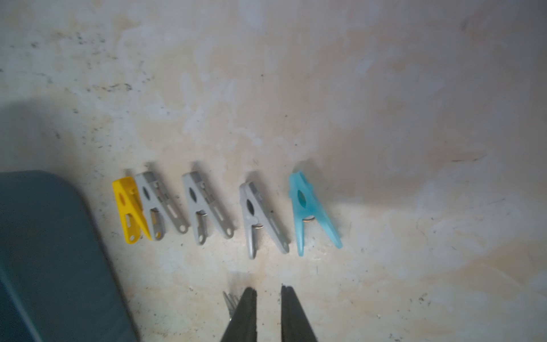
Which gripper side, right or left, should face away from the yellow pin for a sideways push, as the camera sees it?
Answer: right
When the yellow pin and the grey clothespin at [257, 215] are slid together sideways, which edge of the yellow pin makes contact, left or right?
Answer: right
